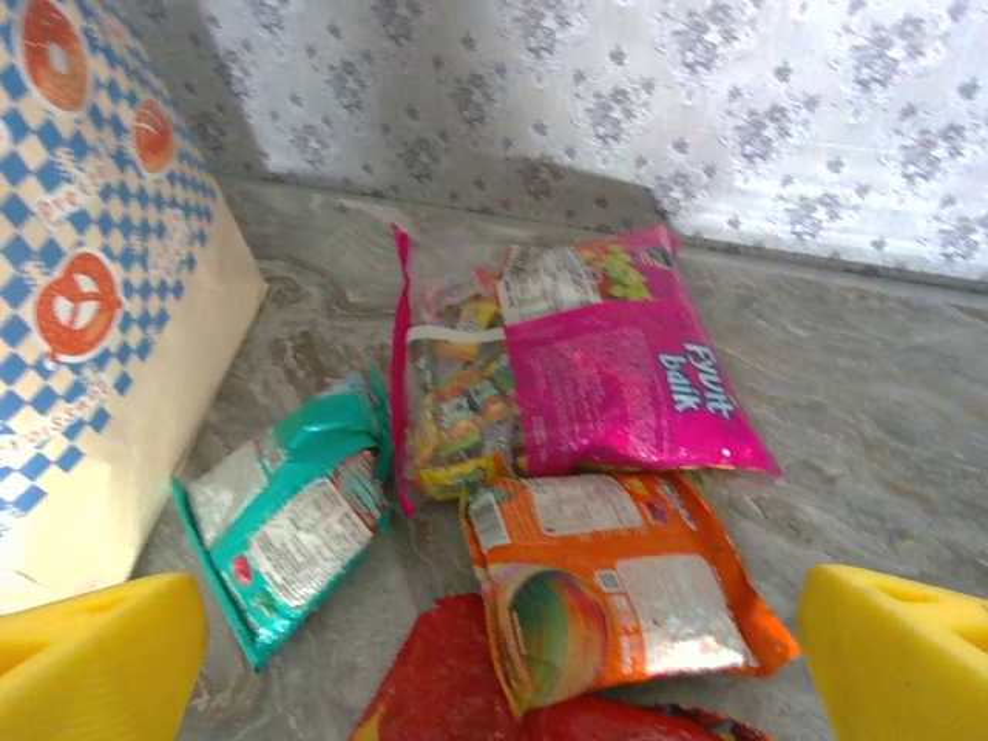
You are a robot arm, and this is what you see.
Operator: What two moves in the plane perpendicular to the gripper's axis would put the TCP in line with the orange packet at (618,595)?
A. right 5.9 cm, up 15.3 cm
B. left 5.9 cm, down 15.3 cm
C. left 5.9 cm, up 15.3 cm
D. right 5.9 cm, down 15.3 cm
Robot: D
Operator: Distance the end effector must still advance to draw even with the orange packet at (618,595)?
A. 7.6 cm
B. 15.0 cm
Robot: B
